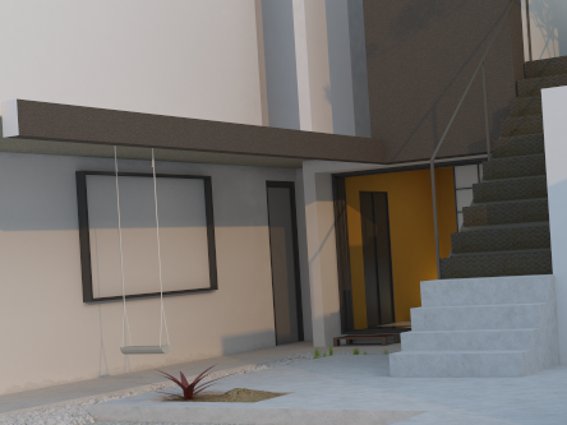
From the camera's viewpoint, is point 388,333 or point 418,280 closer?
point 388,333

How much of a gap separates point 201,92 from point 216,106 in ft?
0.96

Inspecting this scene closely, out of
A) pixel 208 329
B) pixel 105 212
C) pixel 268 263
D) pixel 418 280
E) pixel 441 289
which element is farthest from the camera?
pixel 418 280

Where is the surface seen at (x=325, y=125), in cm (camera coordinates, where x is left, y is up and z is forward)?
(-50, 104, 1350)

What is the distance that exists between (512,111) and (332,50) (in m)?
3.22

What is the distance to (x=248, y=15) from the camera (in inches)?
543

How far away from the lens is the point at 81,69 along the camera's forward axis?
37.6ft

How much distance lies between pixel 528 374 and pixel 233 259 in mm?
5444

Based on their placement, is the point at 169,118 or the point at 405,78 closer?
the point at 169,118

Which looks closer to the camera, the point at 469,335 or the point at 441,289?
the point at 469,335

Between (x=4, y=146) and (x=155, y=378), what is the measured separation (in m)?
2.57

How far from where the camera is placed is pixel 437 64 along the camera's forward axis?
1196 cm

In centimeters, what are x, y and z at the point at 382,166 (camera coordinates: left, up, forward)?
(-113, 53, 1287)

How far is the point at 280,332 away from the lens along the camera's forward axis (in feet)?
45.8

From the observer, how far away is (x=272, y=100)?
47.9 feet

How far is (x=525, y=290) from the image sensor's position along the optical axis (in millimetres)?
8925

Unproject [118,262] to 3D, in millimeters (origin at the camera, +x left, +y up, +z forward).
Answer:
(1660, -507, 11652)

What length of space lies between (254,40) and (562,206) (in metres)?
5.95

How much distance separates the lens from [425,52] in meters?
12.0

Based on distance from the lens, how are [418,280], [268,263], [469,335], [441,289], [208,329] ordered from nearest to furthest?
[469,335] → [441,289] → [208,329] → [268,263] → [418,280]

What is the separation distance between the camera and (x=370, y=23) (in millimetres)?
12431

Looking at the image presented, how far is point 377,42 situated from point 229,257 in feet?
9.83

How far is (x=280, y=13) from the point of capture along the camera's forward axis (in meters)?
14.5
